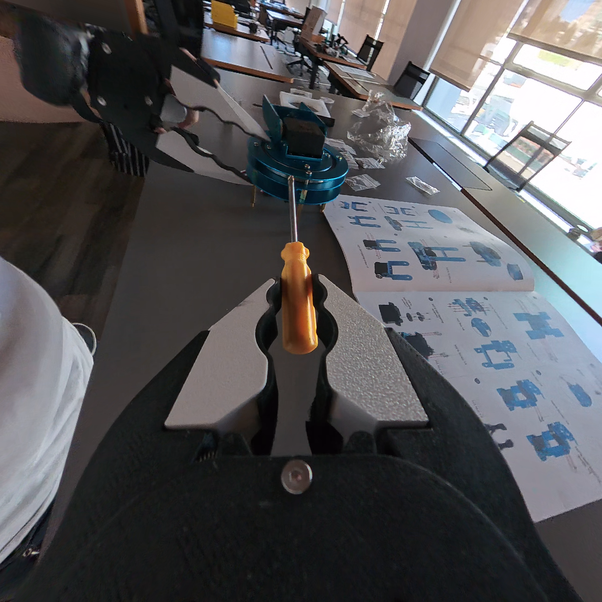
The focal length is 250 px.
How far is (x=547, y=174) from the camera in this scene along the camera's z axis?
2.935 m

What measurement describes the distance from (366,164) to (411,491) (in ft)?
1.839

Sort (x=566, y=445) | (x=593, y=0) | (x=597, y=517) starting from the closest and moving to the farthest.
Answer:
(x=597, y=517)
(x=566, y=445)
(x=593, y=0)

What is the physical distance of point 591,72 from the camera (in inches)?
99.47

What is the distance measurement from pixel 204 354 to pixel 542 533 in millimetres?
263

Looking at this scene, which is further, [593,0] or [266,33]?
[266,33]

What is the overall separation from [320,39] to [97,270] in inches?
180.10

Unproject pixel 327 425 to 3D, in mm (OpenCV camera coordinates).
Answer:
(20, 92, 188)

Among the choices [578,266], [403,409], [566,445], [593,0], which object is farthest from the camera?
[593,0]

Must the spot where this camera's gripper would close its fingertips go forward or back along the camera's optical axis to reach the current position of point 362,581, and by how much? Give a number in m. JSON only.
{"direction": "back", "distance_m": 0.115}

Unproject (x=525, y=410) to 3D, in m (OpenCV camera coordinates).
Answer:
(0.209, 0.102, 0.235)

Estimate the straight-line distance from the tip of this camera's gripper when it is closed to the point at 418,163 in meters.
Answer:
0.596

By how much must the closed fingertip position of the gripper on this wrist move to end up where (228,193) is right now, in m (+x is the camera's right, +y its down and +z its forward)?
(-0.097, -0.134, 0.192)

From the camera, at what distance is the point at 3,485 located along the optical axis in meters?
0.201

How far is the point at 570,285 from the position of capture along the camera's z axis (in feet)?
1.293

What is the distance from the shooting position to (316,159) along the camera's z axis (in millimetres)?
288

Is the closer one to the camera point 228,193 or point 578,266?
point 228,193

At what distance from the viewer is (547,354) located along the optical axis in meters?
0.285

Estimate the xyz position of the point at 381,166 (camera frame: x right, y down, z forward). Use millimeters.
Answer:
(165, -279, 521)

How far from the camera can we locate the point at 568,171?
2.760 m

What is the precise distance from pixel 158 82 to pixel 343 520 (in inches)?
13.17

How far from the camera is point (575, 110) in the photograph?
265.9cm

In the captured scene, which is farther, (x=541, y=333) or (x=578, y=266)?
(x=578, y=266)

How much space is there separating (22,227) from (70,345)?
1975mm

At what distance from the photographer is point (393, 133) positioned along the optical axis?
64.2 centimetres

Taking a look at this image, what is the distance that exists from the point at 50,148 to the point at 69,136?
0.261 metres

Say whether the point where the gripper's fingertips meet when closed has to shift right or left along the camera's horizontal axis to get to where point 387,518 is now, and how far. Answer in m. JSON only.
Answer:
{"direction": "right", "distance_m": 0.017}
